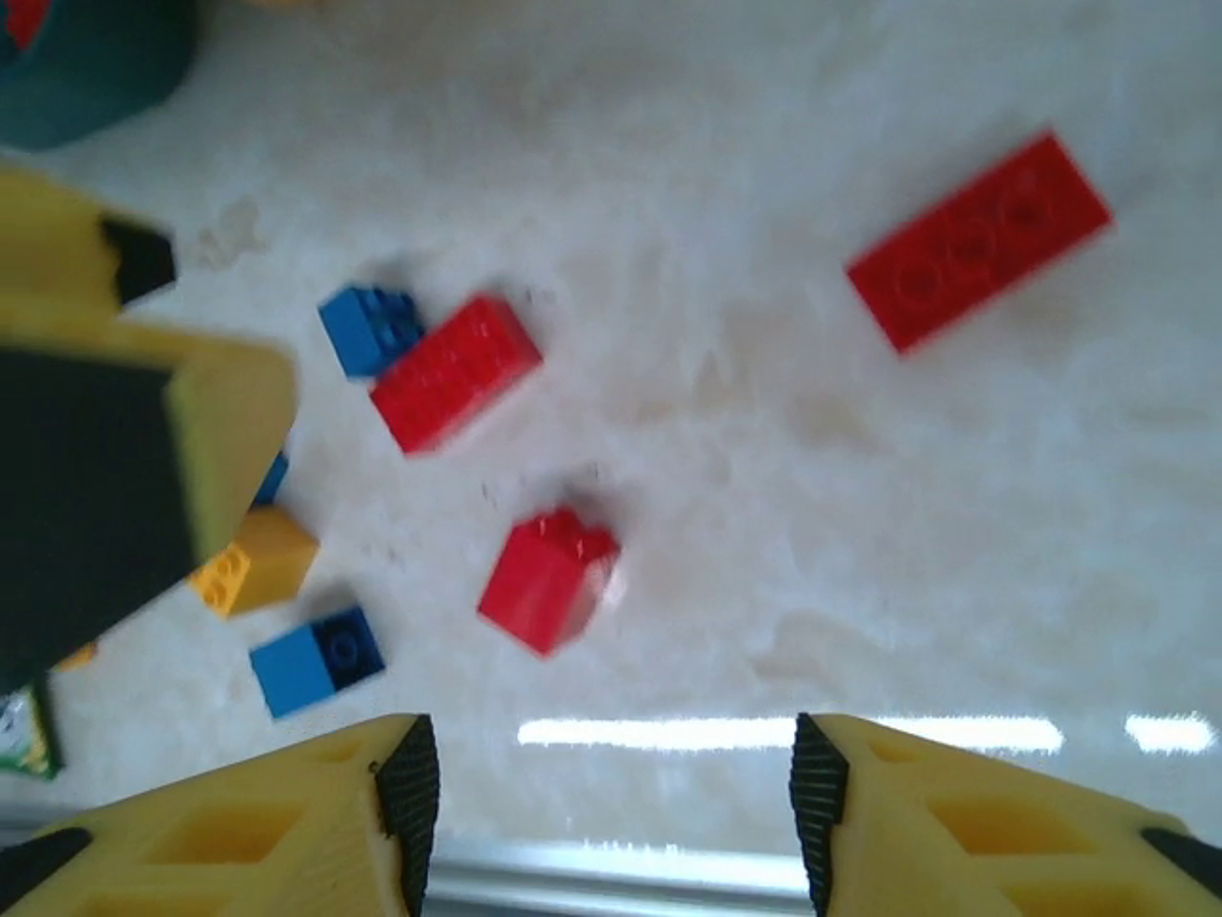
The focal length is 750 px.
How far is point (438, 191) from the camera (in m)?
0.299
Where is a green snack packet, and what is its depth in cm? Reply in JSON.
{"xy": [27, 736], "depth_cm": 40.2}
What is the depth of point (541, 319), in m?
0.286
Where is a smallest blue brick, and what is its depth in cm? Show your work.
Position in the image: (371, 323)
Endpoints: (332, 345), (414, 309)
Size in the image = √((414 - 332)² + (345 - 309)²) = 90 px
Real size ≈ 3.5 cm
Distance from the camera = focal length · real size / size in the image = 750 · 3.5 / 90 = 29.2 cm
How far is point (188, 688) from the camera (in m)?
0.375
